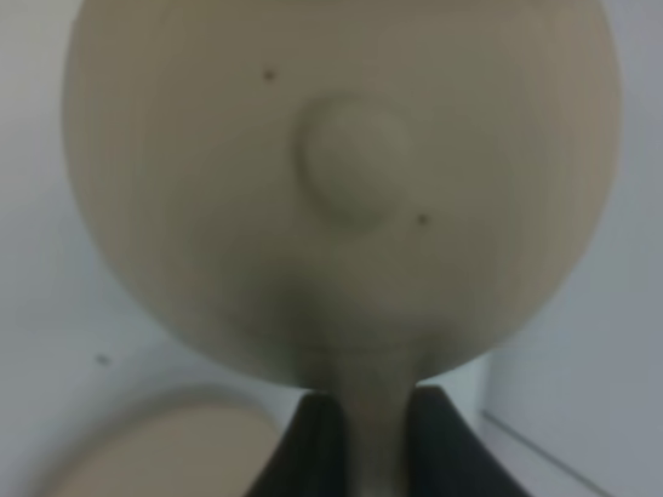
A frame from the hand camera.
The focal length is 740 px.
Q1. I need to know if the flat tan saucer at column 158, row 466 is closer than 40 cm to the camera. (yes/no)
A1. Yes

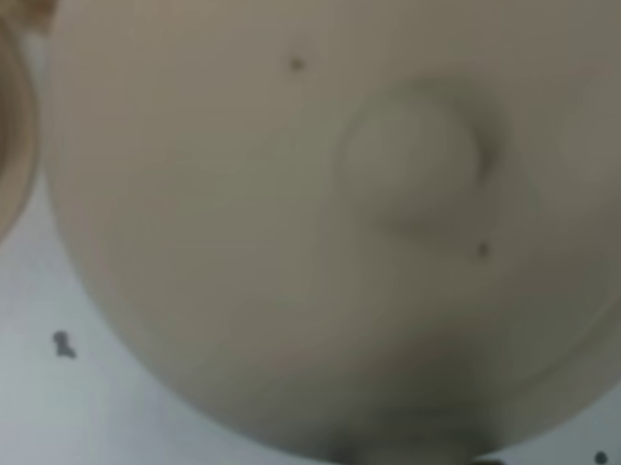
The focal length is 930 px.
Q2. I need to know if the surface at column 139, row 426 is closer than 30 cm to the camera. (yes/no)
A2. Yes

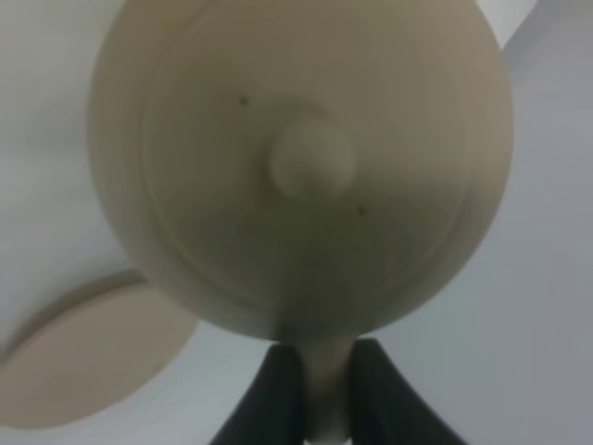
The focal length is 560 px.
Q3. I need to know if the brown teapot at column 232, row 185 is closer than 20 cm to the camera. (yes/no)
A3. Yes

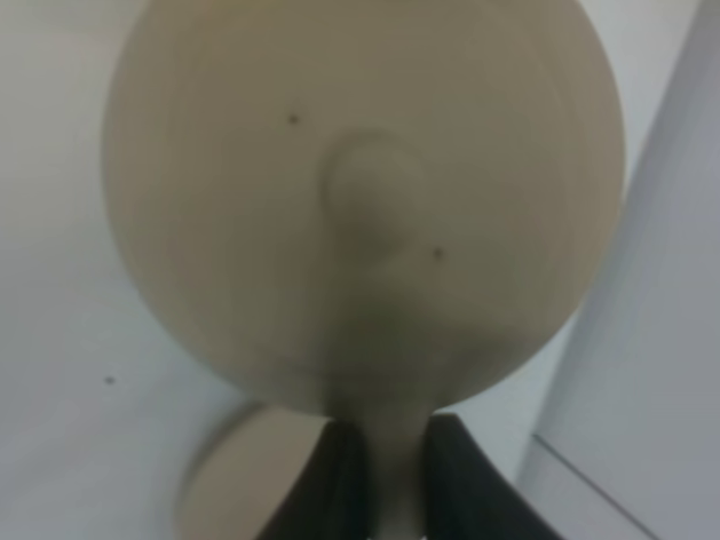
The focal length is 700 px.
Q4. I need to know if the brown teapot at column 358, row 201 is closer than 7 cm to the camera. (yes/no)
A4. No

